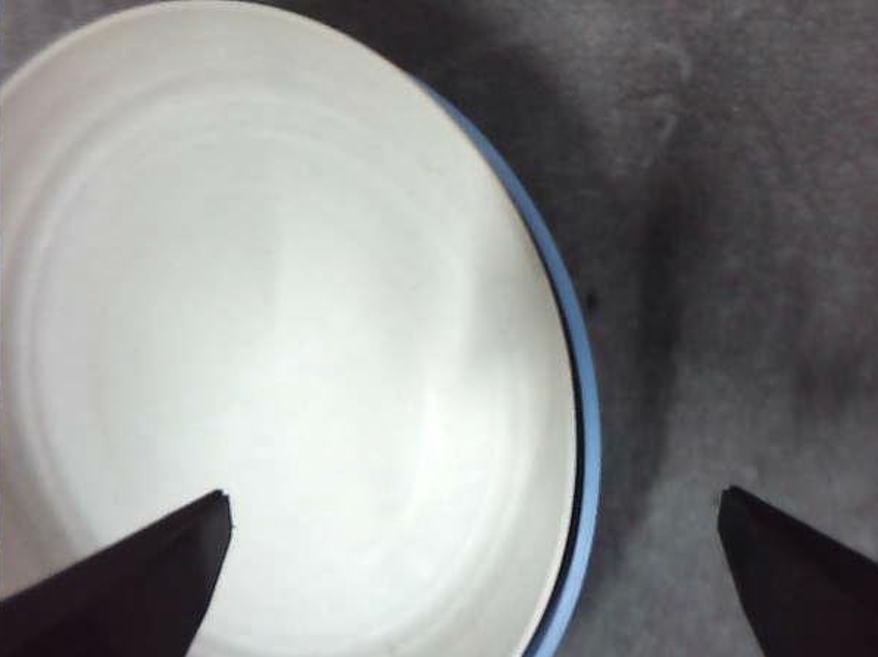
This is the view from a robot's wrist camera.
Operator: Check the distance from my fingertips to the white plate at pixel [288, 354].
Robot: 3.8 in
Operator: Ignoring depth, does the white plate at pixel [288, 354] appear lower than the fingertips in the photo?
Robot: no
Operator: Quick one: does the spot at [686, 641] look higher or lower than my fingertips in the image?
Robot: lower
